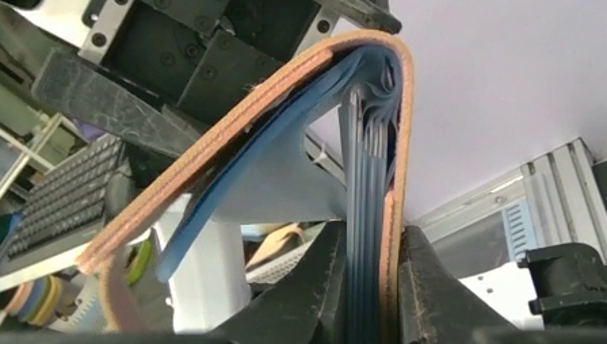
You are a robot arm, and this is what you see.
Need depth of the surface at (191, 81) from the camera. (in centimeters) Around 25.4 centimeters.
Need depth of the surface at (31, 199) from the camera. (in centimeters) Around 89.5 centimeters.
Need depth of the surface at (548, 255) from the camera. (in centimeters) Around 48.1 centimeters.
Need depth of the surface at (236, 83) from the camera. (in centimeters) Around 25.3 centimeters.
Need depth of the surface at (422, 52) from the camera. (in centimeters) Around 69.7 centimeters.
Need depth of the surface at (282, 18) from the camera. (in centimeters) Around 26.0 centimeters.
